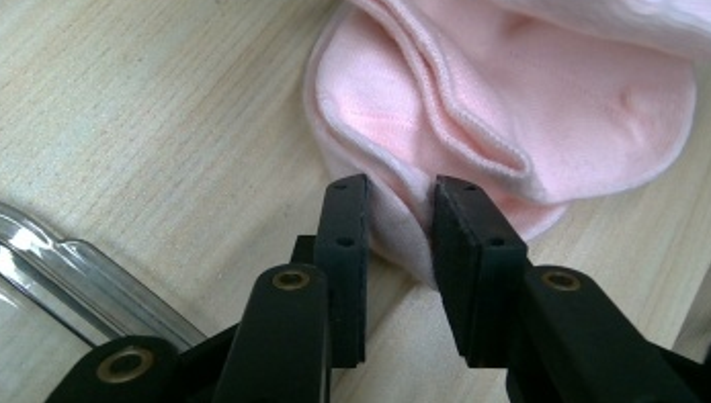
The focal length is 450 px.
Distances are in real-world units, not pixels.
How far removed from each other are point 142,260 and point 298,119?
0.170 ft

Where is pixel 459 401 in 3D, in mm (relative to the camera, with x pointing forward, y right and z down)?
(113, 27, 52)

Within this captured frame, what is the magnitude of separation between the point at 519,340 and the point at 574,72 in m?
0.07

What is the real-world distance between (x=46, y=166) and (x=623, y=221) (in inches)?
6.17

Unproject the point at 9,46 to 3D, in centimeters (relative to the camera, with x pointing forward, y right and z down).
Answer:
(11.0, -8.3, -3.7)

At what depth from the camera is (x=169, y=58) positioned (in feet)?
0.38

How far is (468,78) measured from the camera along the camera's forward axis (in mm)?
102

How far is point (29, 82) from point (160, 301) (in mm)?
61

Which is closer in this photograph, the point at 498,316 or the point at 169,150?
the point at 498,316

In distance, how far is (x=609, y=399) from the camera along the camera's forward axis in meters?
0.04

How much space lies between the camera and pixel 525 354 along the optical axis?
64 mm

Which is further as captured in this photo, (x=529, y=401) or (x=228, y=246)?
(x=228, y=246)

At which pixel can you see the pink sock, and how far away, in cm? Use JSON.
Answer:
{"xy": [509, 93], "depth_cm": 10.8}

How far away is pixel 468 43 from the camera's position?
109 mm

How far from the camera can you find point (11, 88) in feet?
0.36

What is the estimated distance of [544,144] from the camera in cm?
10.7

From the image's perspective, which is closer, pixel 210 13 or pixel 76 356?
pixel 76 356

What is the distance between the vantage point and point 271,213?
114 millimetres
